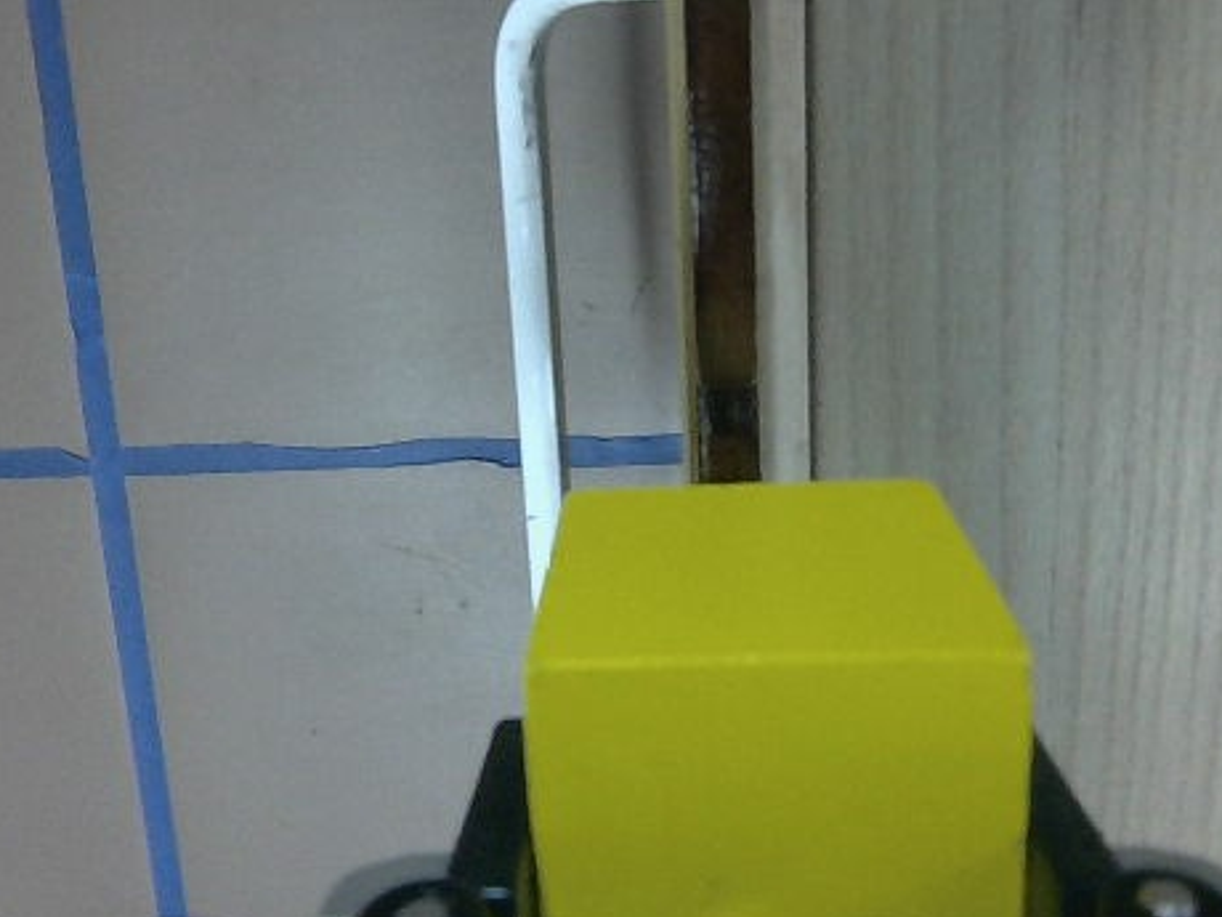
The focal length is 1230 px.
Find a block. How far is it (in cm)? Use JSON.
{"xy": [782, 697], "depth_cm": 12.7}
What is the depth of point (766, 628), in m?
0.13
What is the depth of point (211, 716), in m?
0.41
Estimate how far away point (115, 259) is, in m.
0.38
